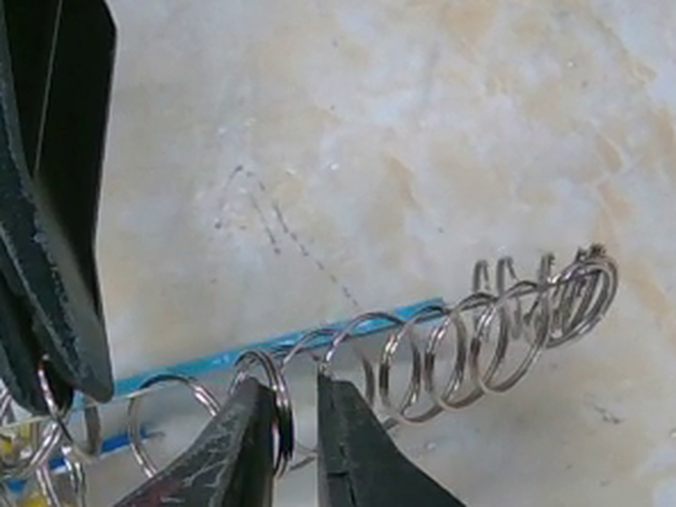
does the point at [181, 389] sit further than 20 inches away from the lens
no

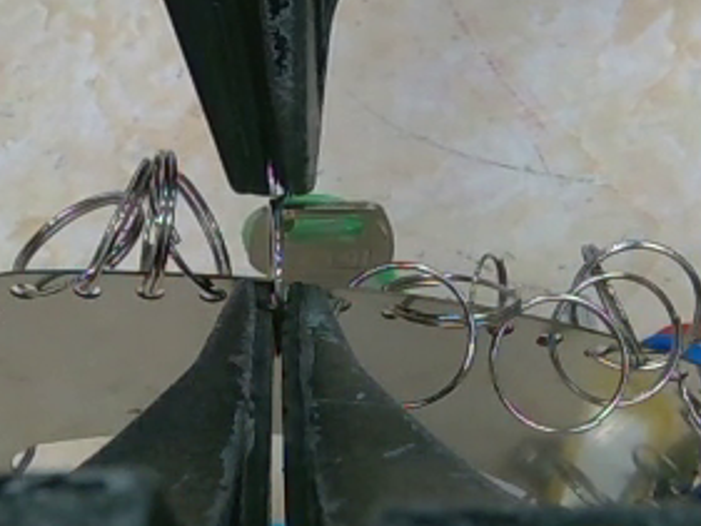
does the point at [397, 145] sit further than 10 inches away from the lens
yes

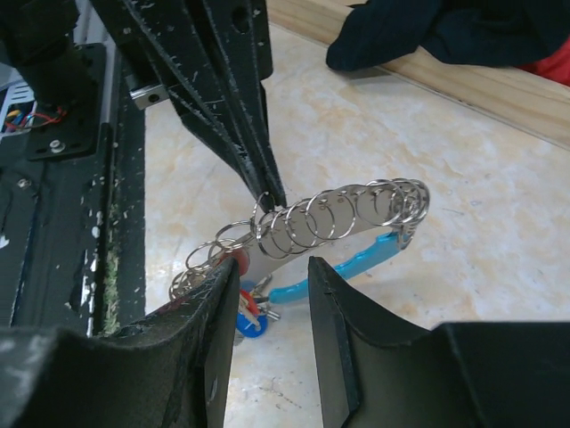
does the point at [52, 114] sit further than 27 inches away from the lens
no

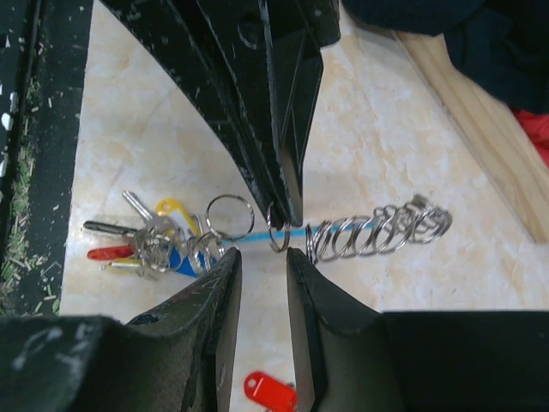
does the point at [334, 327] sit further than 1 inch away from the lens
yes

